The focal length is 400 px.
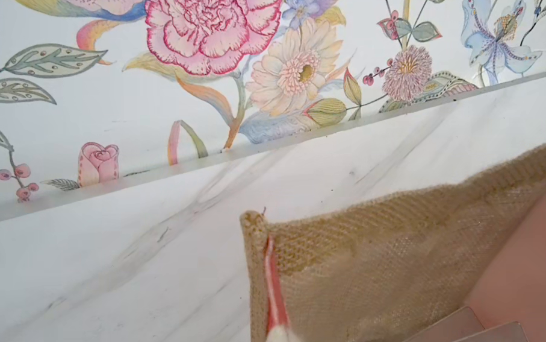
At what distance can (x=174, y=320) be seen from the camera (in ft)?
1.224

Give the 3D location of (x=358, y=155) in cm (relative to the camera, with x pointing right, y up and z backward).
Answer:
(11.3, 1.8, -52.2)

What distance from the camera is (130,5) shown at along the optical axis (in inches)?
16.46

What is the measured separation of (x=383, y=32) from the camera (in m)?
0.545

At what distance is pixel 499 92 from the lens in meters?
0.622

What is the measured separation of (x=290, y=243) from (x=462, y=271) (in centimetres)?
15.0

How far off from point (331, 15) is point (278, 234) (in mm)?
423

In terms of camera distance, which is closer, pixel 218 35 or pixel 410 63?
pixel 218 35

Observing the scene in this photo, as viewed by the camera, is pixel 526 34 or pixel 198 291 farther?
pixel 526 34

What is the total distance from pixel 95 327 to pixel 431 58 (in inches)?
21.40

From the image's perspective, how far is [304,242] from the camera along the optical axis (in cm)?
14.6

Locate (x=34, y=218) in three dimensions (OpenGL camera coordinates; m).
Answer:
(-0.253, -0.049, -0.456)

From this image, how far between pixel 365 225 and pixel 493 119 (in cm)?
52.2

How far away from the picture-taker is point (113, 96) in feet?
1.509

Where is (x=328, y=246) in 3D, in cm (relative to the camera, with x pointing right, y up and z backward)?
(2.2, -2.7, -15.4)

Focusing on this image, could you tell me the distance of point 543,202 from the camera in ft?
0.674

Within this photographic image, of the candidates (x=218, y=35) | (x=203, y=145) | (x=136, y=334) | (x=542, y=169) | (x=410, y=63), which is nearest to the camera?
(x=542, y=169)

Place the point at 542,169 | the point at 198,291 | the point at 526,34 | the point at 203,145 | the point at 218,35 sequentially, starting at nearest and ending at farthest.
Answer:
the point at 542,169 → the point at 198,291 → the point at 218,35 → the point at 203,145 → the point at 526,34

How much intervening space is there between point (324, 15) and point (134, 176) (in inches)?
11.66

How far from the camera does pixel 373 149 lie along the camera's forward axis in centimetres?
53.0

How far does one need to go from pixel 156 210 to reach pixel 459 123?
42.6 cm

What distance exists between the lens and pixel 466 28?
597mm
